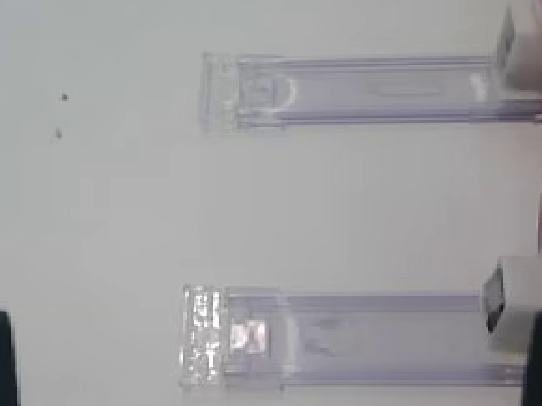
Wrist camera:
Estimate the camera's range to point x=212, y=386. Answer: 13.4 in.
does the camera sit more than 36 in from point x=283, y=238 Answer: Nope.
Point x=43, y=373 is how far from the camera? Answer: 13.8 in.
